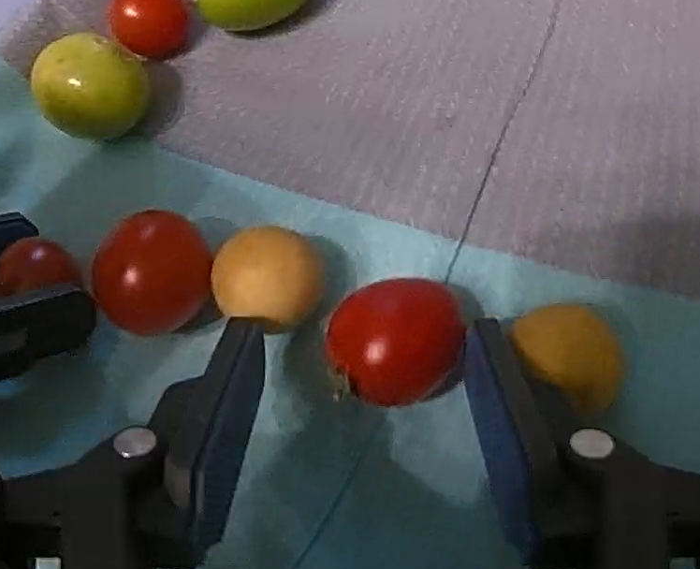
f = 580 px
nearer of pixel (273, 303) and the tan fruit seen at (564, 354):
The tan fruit seen at (564, 354)
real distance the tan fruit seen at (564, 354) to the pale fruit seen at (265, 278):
65 mm
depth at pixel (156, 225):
130 mm
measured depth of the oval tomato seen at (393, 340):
111 mm
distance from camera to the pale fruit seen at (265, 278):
127 mm
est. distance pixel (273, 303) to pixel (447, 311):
38 mm
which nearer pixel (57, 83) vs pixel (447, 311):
Pixel (447, 311)
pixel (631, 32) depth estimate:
148 mm
